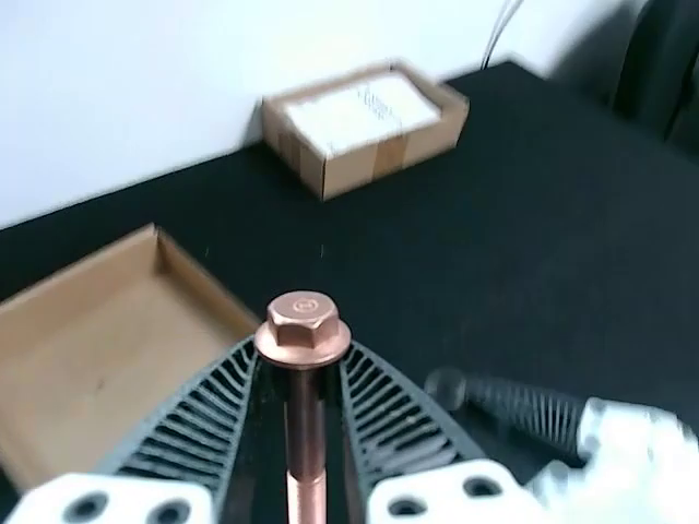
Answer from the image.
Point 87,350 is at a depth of 0.340 m.
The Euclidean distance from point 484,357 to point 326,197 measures 0.203 m.
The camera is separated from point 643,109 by 0.752 m.
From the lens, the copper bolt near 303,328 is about 0.103 m away.
